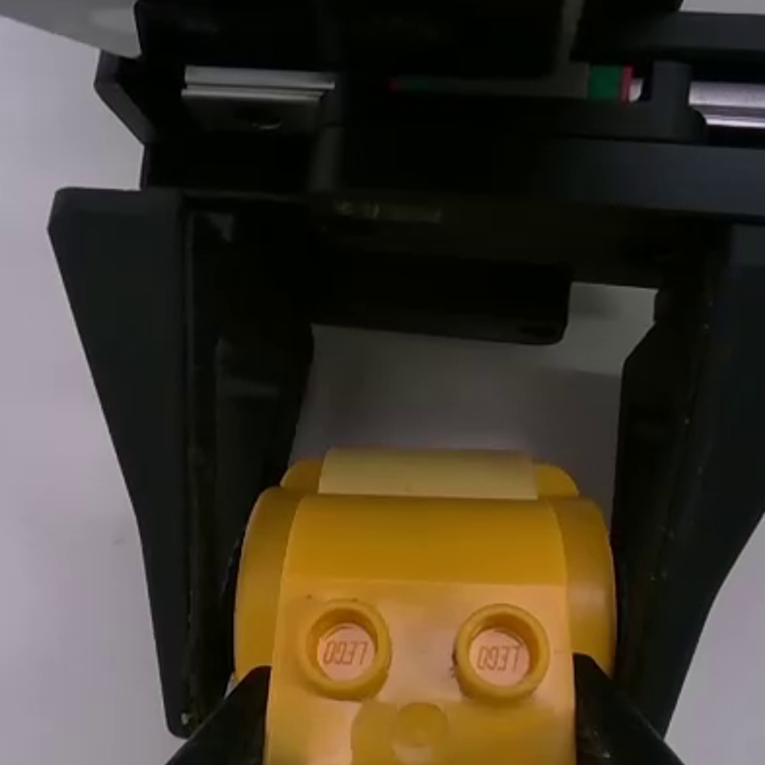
> Find the gripper displacement, left-right and up-down in the camera view, that aligns it with the studded yellow block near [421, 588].
Move 0.0 cm to the right and 2.0 cm up to align with the studded yellow block.
